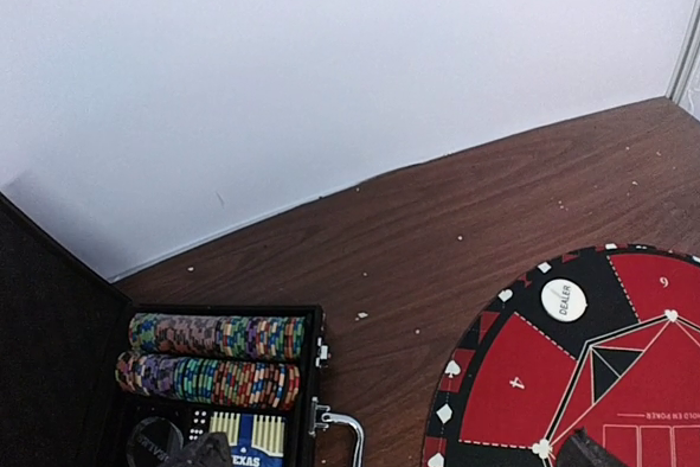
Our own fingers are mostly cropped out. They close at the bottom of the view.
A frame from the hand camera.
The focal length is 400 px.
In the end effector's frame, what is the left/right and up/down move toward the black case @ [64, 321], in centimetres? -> left: 30.1 / down: 8.3
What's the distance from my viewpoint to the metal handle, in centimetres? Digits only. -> 29.4
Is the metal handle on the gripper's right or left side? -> left
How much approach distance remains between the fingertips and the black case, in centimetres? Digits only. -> 15.9
